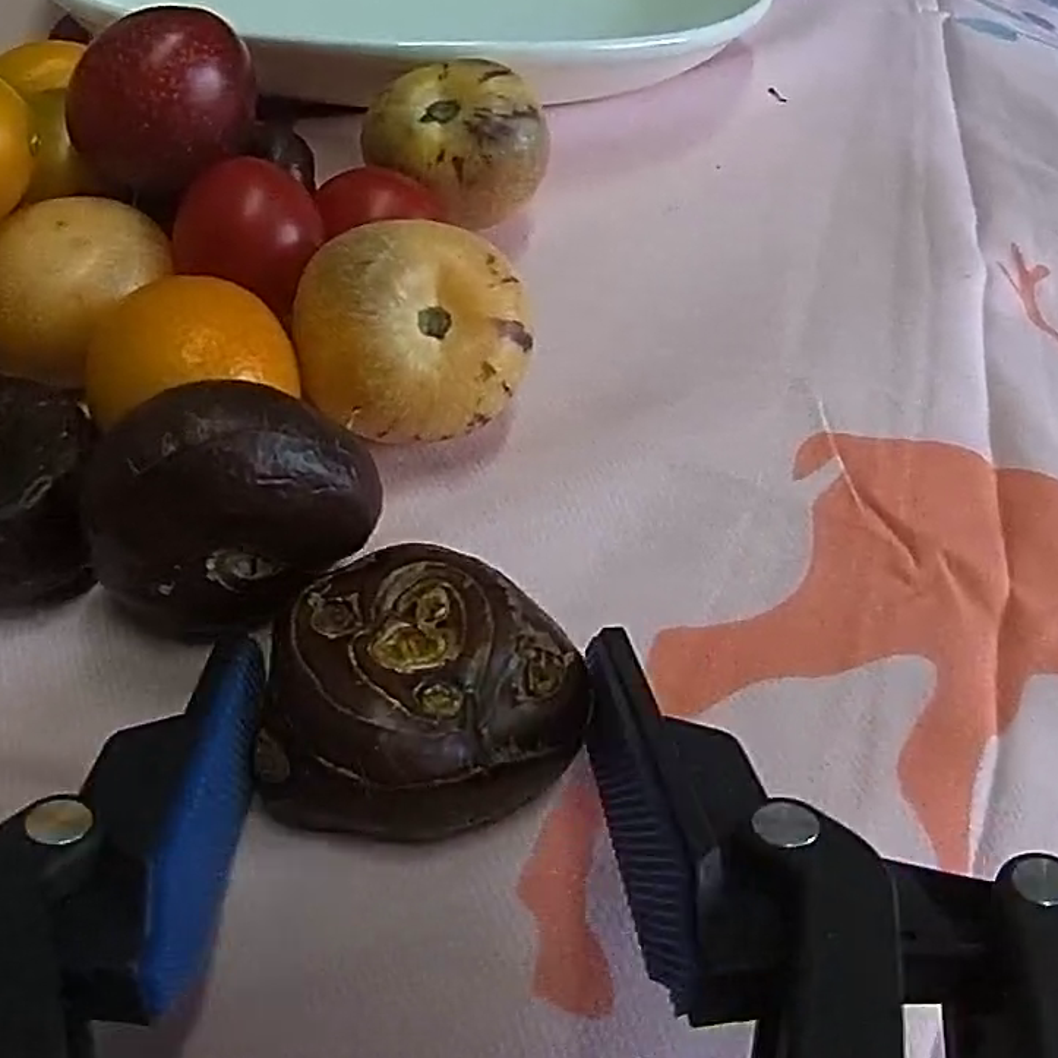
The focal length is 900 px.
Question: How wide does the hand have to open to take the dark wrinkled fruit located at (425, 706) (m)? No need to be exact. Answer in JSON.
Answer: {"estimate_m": 0.04}

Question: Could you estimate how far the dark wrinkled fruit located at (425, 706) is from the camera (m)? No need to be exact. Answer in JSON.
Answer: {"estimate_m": 0.10}

